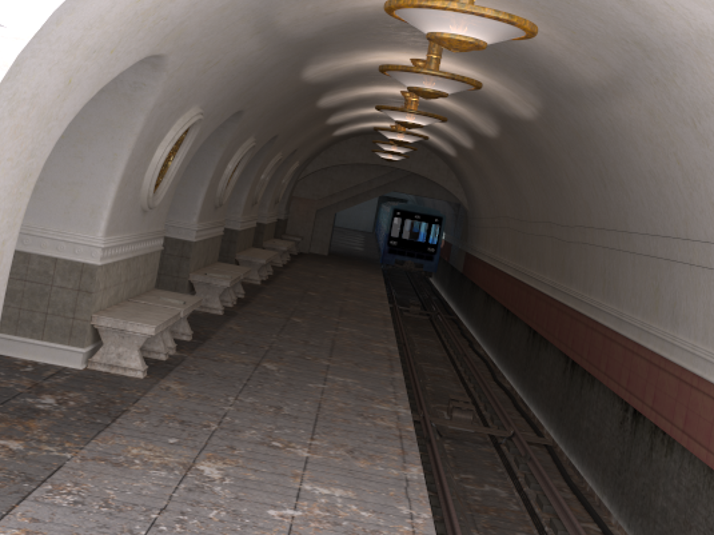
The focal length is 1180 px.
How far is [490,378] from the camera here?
23411 millimetres

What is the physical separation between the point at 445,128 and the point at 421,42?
38.9 feet

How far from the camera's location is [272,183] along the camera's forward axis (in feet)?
94.2

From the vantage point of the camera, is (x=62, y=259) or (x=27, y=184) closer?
(x=27, y=184)

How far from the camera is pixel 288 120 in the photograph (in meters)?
20.5

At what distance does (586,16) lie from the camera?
9.64 m

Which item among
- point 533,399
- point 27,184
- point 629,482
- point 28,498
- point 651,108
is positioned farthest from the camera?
point 533,399

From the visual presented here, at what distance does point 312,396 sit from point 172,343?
193cm

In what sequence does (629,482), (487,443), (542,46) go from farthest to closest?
1. (487,443)
2. (629,482)
3. (542,46)

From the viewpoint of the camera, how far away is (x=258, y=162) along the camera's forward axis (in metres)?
22.5

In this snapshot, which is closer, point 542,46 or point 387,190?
point 542,46

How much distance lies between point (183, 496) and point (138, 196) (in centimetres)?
518

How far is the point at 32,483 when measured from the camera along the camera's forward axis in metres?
7.07

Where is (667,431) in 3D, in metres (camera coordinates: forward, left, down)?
(11.59, -3.00, 1.58)

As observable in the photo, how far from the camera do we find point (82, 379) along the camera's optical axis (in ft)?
34.3

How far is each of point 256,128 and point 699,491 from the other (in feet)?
31.5

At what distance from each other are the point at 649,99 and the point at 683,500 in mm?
3708

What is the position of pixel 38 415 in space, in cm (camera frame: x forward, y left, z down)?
(881, 236, 110)

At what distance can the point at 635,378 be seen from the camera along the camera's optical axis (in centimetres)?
1315

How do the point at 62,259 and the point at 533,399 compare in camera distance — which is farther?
the point at 533,399

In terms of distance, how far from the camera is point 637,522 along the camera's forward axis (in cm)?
1251

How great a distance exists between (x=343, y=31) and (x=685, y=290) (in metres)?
4.63

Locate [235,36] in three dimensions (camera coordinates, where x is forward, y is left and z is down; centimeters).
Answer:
(1068, 111, -210)
